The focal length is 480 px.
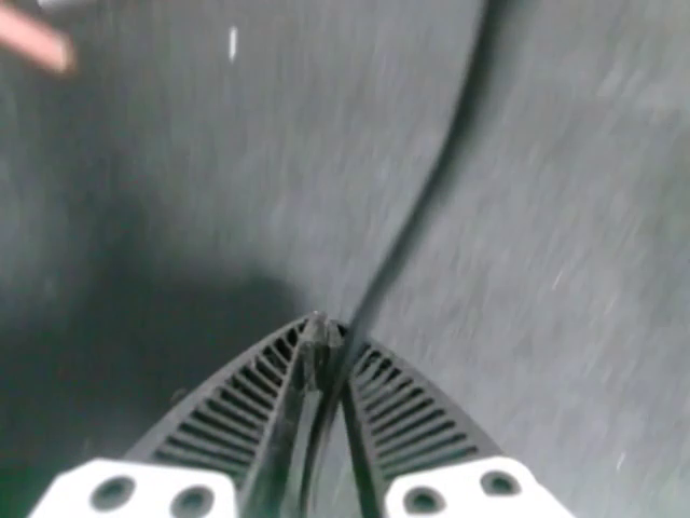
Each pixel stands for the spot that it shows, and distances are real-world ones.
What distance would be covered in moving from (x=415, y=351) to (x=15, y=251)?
12.1 cm

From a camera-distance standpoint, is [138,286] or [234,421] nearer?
[234,421]

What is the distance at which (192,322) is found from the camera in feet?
0.469

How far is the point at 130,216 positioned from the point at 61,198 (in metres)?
0.021

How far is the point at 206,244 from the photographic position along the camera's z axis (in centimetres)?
14.8

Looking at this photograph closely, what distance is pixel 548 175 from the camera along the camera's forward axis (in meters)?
0.161

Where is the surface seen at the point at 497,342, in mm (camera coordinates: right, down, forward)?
(43, 26, 150)

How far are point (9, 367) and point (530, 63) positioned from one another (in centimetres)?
18.7

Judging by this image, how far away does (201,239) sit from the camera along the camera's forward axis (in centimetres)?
14.8

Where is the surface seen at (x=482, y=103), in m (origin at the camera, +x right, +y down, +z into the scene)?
(0.042, -0.052, 0.163)

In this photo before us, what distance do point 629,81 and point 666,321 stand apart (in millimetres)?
83

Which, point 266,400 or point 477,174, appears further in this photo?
point 477,174

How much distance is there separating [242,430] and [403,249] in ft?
0.264

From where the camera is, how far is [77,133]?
0.150 meters

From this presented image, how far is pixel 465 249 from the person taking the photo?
0.506 feet

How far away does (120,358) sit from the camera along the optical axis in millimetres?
139

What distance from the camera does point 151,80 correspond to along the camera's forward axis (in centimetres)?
15.4

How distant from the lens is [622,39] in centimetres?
17.1

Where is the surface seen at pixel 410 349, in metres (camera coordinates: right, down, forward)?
(0.016, 0.027, 0.147)

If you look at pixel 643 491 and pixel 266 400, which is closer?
pixel 266 400

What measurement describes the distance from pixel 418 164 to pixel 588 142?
0.192ft
